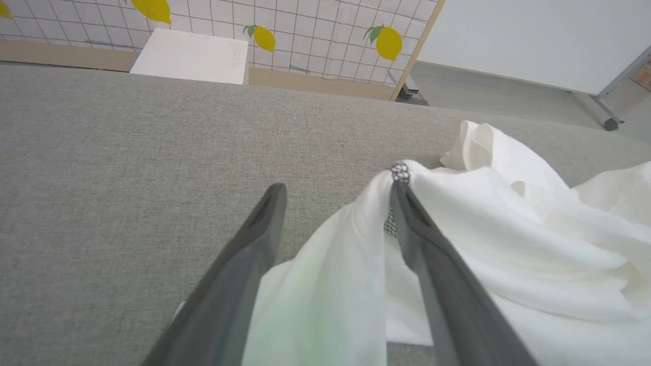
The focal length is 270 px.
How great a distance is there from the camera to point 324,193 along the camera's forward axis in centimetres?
18.5

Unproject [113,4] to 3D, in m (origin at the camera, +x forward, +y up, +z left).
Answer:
(0.563, 0.396, 0.472)

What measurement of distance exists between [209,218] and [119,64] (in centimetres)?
77.7

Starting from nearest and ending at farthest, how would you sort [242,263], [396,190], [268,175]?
1. [242,263]
2. [396,190]
3. [268,175]

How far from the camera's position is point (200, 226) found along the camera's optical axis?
0.153m

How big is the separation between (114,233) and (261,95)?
154 mm

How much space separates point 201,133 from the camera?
195 mm

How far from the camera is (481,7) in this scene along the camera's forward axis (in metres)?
0.829

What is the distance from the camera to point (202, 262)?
142 millimetres

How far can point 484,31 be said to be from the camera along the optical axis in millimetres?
900

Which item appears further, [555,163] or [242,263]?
[555,163]

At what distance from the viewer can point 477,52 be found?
38.05 inches

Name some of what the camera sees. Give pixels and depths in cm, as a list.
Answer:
- white box (191, 56): 59.3 cm

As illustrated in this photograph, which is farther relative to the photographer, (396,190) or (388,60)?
(388,60)

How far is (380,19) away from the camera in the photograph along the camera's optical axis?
25.91 inches

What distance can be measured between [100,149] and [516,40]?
4.144 feet

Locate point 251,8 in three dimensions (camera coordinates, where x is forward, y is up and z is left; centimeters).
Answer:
(60.6, 40.9, 17.3)
